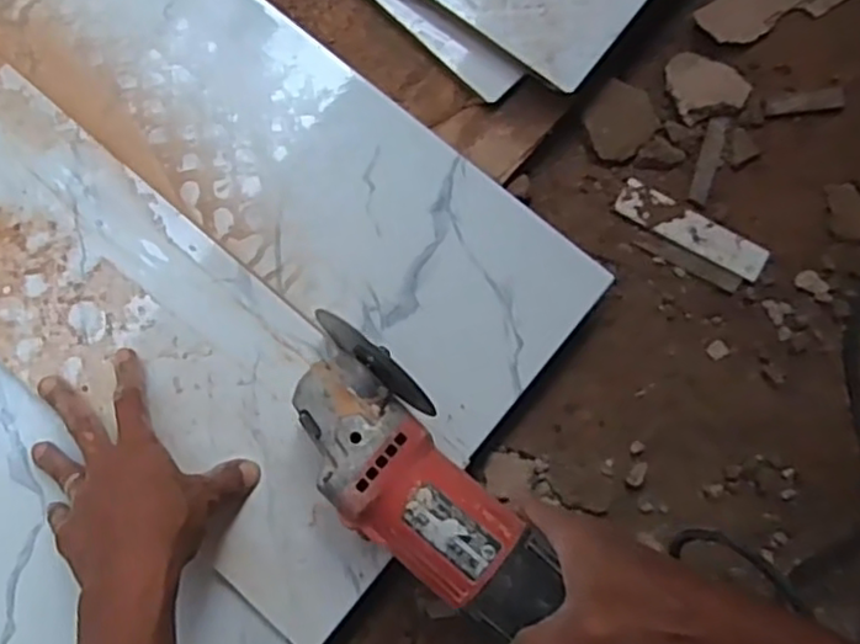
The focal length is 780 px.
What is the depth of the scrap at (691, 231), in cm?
56.2
